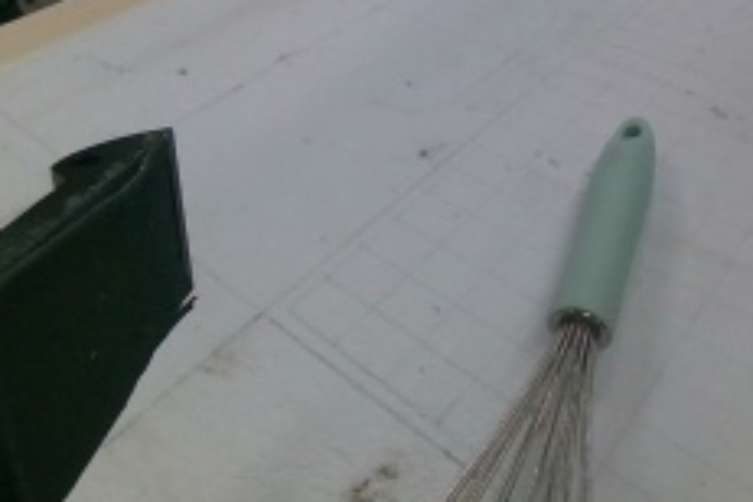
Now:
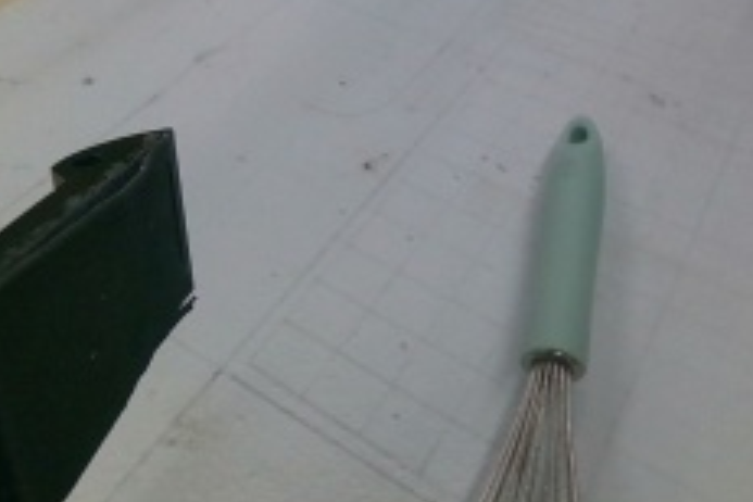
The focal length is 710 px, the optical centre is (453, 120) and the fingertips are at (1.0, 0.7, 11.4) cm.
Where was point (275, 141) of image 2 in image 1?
[340, 128]
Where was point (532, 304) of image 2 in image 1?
[565, 280]
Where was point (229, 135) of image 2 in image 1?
[299, 121]
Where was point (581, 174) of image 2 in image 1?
[626, 164]
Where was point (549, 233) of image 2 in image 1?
[590, 215]
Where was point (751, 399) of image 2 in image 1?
out of view
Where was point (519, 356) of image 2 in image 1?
[549, 328]
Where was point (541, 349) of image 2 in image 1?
[565, 310]
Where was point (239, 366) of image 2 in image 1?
[279, 312]
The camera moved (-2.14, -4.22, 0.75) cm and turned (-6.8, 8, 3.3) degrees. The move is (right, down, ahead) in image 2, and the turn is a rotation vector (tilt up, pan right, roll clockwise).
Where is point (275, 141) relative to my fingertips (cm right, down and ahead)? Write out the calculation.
Same point in image 1: (340, 128)
Lens distortion: small
Without the rotation = (340, 128) rotated by (6.8, -8, -3.3) degrees = (233, 52)
Disparity in y = 52 - 141 = -89 px
Pixels from centre = 52 - 120 = -68 px
Depth = (focal length × move down - pixels from centre × move ahead) / disparity = (710 × (-4.22) - (-68) × 0.75) / (-89) = (-2996.2 - (-51)) / (-89) = -2945.2 / (-89) = 33.1 cm
Right of the camera = (x - centre x) × depth / focal length = (275 - 453) × 33.1 / 710 = -8.3 cm
Down from the camera = (y - centre y) × depth / focal length = (141 - 120) × 33.1 / 710 = 1.0 cm
From the fingertips = (right, down, depth) - fingertips = (-8.3, 1.0, 33.1) - (1.0, 0.7, 11.4) = (-9.3, 0.3, 21.7) cm
Between the fingers? no
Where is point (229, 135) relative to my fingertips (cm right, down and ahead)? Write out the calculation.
Same point in image 1: (299, 121)
Lens distortion: small
Without the rotation = (299, 121) rotated by (6.8, -8, -3.3) degrees = (188, 47)
Disparity in y = 47 - 135 = -88 px
Pixels from centre = 47 - 120 = -73 px
Depth = (focal length × move down - pixels from centre × move ahead) / disparity = (710 × (-4.22) - (-73) × 0.75) / (-88) = (-2996.2 - (-54.75)) / (-88) = -2941.45 / (-88) = 33.4 cm
Right of the camera = (x - centre x) × depth / focal length = (229 - 453) × 33.4 / 710 = -10.5 cm
Down from the camera = (y - centre y) × depth / focal length = (135 - 120) × 33.4 / 710 = 0.7 cm
From the fingertips = (right, down, depth) - fingertips = (-10.5, 0.7, 33.4) - (1.0, 0.7, 11.4) = (-11.5, 0.0, 22.0) cm
Between the fingers? no
